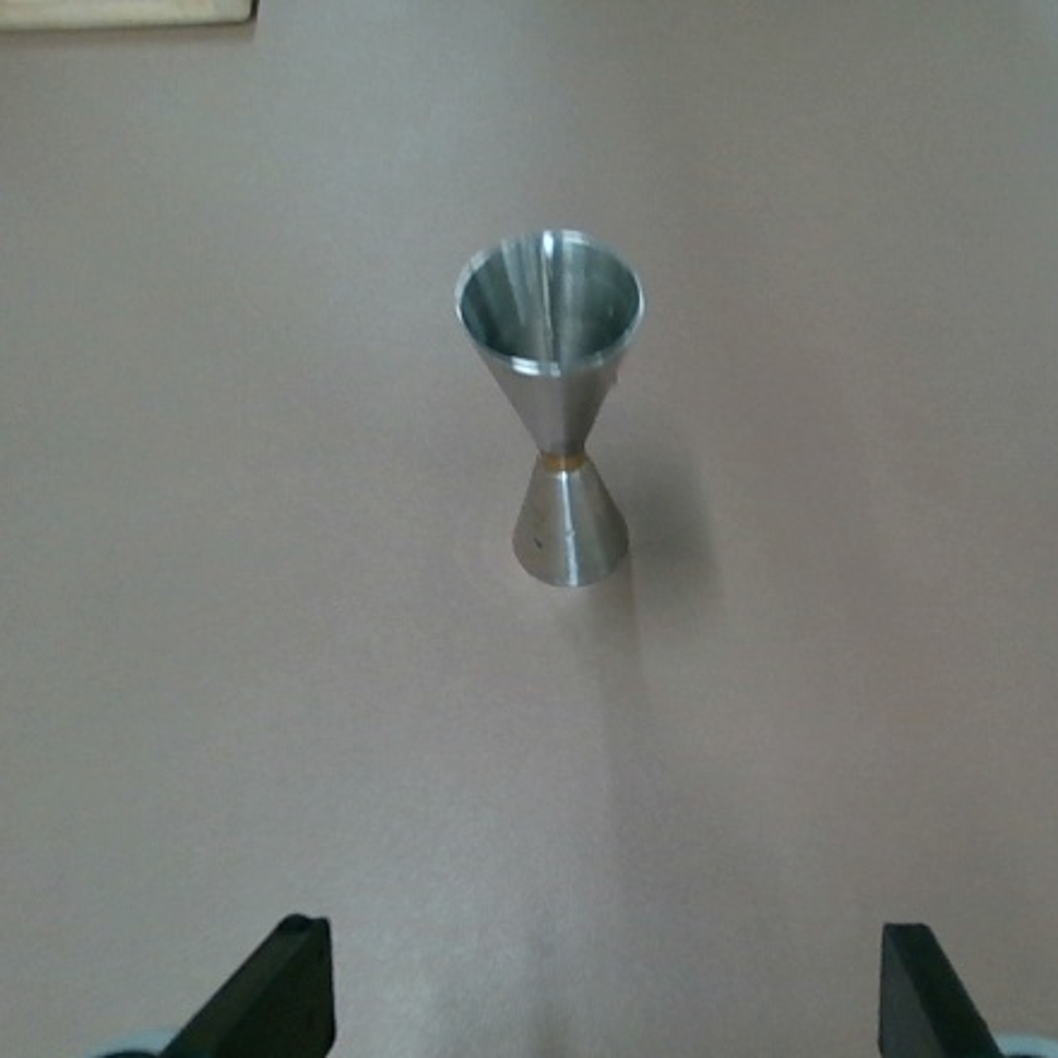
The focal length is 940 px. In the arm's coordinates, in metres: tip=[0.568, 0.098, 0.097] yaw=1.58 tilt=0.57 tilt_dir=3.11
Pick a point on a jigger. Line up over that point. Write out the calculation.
Jigger: pixel (551, 306)
Spot straight below the gripper: (629, 986)
Gap right in the image: about -0.019 m
Gap up in the image: about 0.163 m
Image right, in the arm's axes = (cos(yaw), sin(yaw)) = (cos(1.58), sin(1.58)) = (-0.009, 1.000)
Image up, in the arm's axes = (-sin(yaw), cos(yaw)) = (-1.000, -0.009)
Move = gap right * image right + gap up * image up = -0.019 * (-0.009, 1.000) + 0.163 * (-1.000, -0.009) = (-0.163, -0.020) m
Goal = tip + move = (0.568, 0.098) + (-0.163, -0.020) = (0.405, 0.078) m
Distance to move = sqrt((-0.163)^2 + (-0.020)^2) = 0.164 m
Lined up before the move (within 0.02 m)? 0.164 >= 0.02, so no
